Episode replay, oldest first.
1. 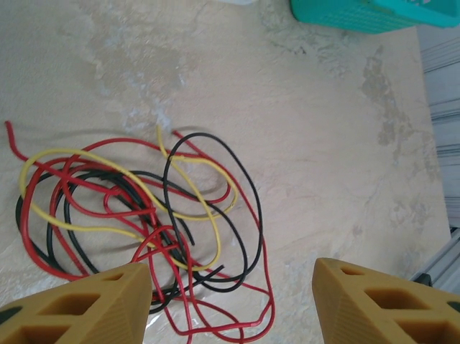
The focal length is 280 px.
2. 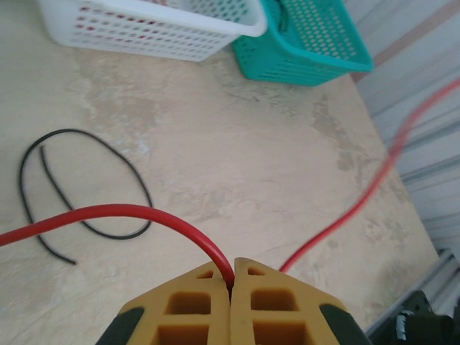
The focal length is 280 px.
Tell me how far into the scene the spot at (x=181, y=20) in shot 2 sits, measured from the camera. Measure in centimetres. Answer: About 27 cm.
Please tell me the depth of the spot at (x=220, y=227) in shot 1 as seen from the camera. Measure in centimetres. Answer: About 27 cm.
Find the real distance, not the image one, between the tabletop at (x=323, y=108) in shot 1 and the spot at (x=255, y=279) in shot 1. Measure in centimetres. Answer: About 23 cm.
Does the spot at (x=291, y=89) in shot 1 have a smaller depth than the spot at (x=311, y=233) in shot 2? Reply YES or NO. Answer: YES.
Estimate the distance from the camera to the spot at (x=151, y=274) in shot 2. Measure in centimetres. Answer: About 27 cm.
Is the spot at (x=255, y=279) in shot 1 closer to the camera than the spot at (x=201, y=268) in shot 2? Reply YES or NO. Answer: NO.
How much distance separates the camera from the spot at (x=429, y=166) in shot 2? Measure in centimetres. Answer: About 64 cm.
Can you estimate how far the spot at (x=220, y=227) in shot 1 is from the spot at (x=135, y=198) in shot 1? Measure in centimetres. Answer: About 9 cm.
